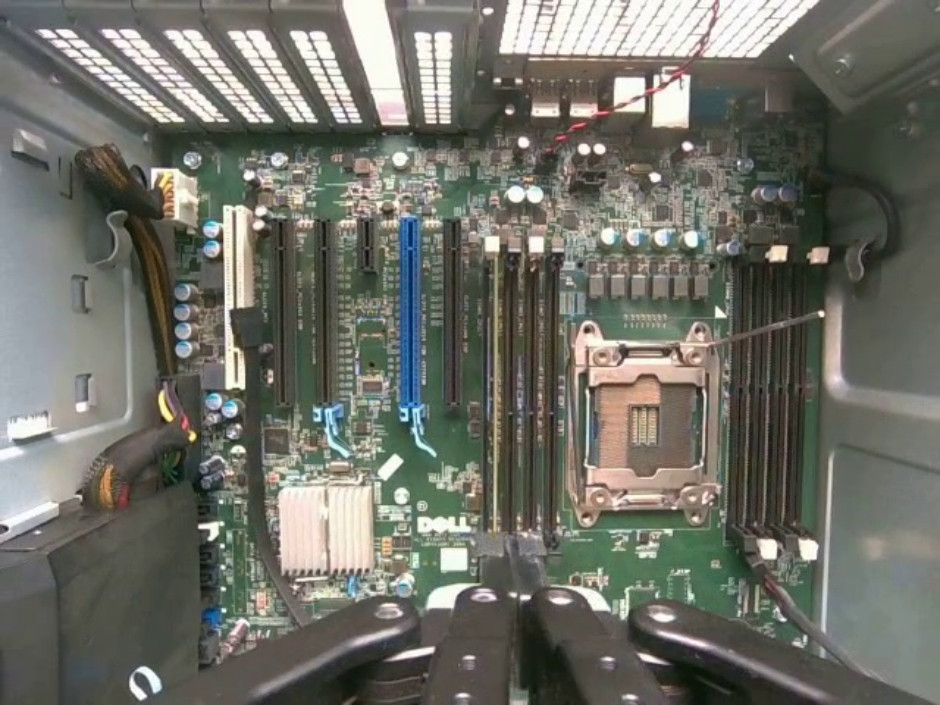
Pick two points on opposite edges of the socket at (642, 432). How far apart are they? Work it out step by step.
True size: about 8.4 cm
Opposite edges: (642, 509), (644, 340)
Apparent size = sqrt((644 - 642)^2 + (509 - 340)^2) = 169 px
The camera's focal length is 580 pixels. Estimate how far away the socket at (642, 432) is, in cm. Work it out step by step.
Depth = focal length * true size / apparent size = 580 * 8.4 / 169 = 28.8 cm
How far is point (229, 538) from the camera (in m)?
0.289
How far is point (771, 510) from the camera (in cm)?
29.1
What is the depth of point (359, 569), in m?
0.284
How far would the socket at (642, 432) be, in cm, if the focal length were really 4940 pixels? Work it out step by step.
Depth = focal length * true size / apparent size = 4940 * 8.4 / 169 = 245.5 cm
